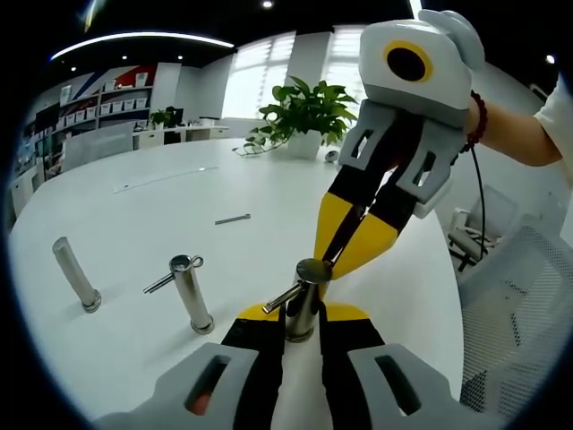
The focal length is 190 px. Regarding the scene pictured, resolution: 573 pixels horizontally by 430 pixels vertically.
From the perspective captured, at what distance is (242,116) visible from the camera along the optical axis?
3305mm

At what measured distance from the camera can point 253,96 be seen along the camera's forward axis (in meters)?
3.007

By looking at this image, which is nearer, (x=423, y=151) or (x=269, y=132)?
(x=423, y=151)

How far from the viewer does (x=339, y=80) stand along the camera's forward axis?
2.063 metres

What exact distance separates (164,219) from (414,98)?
0.965ft

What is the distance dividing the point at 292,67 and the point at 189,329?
131.14 inches

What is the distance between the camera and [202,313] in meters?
0.100

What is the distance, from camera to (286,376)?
0.091 m

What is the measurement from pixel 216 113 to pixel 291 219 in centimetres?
468.7

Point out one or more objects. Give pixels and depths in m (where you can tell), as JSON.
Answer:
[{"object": "loose cotter pin", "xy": [234, 219], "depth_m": 0.247}, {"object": "white table", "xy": [135, 225]}]

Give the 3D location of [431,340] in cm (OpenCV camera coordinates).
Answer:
(12.4, 11.4, 11.7)

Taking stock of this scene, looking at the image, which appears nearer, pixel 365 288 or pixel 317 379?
pixel 317 379

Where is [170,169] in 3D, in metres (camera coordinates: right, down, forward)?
(-0.340, -0.129, 0.404)

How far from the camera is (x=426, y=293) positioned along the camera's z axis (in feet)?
0.580

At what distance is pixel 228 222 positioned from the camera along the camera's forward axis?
24.2 centimetres

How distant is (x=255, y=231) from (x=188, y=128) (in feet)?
10.797

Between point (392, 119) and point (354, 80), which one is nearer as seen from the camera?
point (392, 119)

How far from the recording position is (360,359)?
0.162 ft
